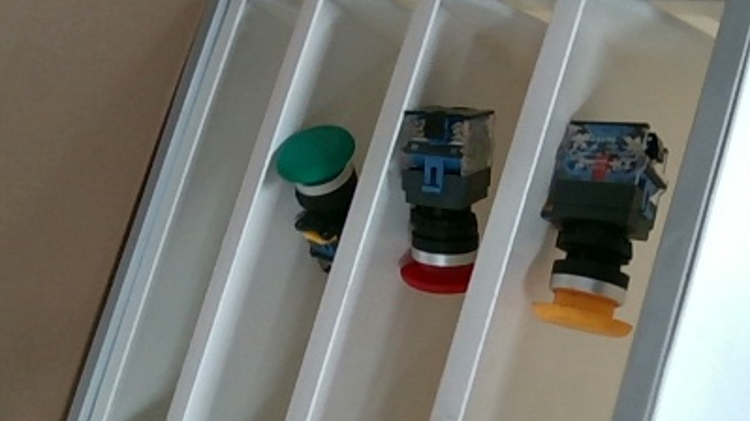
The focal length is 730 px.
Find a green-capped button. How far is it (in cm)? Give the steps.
Location: (316, 153)
Edges: (277, 165), (354, 146)
Apparent size = sqrt((354 - 277)^2 + (165 - 146)^2) = 79 px
Physical size ≈ 3.7 cm
Depth = focal length * physical size / apparent size = 730 * 3.7 / 79 = 34.2 cm
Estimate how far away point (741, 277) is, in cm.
26.0
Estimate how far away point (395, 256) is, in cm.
31.6
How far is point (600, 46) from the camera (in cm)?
27.7
